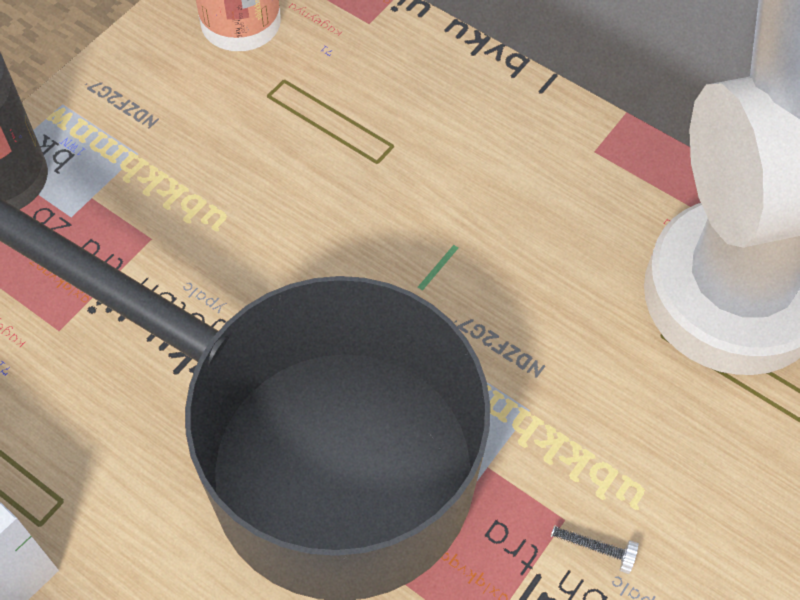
How much distance separates the camera from the pot at x=314, y=418, in millimetres? No need to be exact.
Answer: Somewhere near 751mm.
What's the depth to the bolt at x=601, y=547, in millimetres? No need to be exact.
Answer: Roughly 702mm.
How much distance separates the camera from the spot at pixel x=359, y=334, in millimetres? No need to be exact.
Answer: Its depth is about 750mm.
Give me the direct distance from the bolt at x=601, y=547 to the spot at pixel x=742, y=9. (Unit: millimetres) No need to be exact.
Answer: My estimate is 622mm.
